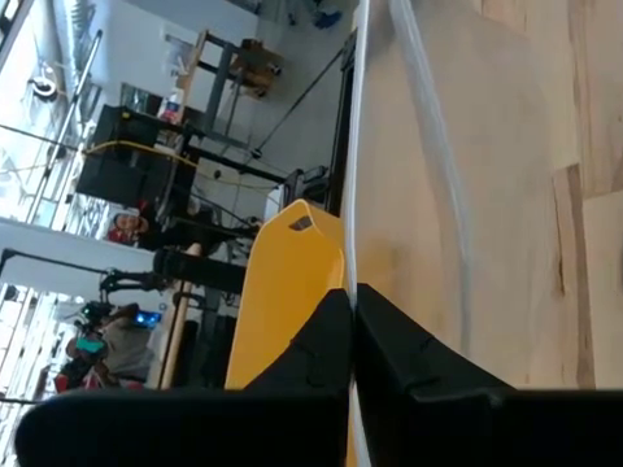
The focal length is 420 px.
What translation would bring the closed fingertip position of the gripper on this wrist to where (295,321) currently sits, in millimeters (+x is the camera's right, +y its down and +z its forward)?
(-31, 96, 448)

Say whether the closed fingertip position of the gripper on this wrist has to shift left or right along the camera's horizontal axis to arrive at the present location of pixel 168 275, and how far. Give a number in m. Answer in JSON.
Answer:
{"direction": "left", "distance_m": 0.629}

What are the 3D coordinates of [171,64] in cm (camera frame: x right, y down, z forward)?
(-150.6, -182.6, 452.0)

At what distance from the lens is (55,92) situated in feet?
13.456

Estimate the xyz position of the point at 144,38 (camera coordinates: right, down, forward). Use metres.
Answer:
(-1.785, -2.088, 4.472)

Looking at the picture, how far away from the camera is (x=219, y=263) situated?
1.888 meters

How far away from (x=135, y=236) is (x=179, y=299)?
0.731m

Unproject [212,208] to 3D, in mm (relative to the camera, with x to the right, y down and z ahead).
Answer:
(-721, -183, 3050)

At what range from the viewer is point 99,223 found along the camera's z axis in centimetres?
365.2

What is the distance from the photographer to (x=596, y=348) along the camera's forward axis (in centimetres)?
25.7

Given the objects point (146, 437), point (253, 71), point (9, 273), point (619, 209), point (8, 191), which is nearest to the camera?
point (146, 437)

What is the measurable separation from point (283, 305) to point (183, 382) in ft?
6.887

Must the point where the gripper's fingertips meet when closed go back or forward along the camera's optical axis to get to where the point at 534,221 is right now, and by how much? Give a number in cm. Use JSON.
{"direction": "forward", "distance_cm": 21.2}

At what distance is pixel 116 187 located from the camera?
8.431ft

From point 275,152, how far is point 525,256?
3.775 m

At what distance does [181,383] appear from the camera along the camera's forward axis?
7.833 ft

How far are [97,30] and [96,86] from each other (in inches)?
22.89

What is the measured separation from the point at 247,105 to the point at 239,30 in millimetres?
877

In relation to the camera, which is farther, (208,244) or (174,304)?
(208,244)

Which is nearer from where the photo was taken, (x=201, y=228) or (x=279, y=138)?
(x=201, y=228)

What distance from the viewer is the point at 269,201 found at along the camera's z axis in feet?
10.362

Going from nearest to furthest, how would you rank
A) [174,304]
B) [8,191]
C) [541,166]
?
[541,166] < [174,304] < [8,191]

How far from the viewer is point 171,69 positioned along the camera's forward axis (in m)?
4.522

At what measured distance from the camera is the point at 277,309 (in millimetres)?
552

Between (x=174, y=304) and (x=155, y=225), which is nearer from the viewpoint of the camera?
(x=174, y=304)

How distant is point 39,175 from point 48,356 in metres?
1.622

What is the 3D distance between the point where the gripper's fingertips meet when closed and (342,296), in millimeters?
12
